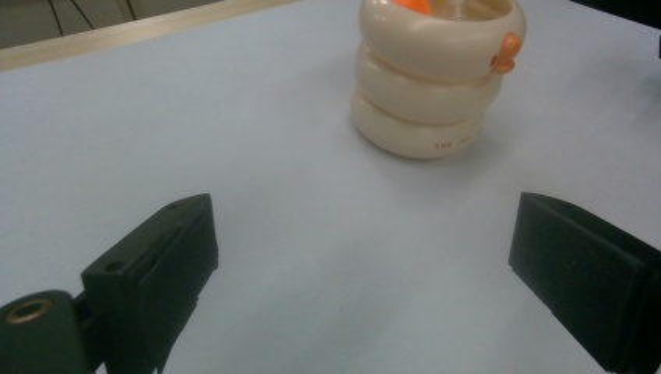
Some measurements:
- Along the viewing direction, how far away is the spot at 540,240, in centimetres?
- Looking through the camera, the spot at 540,240 is about 8.4 centimetres away.
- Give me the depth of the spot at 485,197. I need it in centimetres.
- The camera sees the spot at 485,197 at a depth of 23.2 centimetres.
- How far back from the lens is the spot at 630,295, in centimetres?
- The distance between the lens and the spot at 630,295 is 6.3 centimetres.
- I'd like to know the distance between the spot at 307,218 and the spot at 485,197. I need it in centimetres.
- The estimated distance from the spot at 485,197 to the spot at 307,218 is 12.3 centimetres.
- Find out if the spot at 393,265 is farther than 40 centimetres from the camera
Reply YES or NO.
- NO
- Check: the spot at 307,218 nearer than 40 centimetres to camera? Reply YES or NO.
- YES
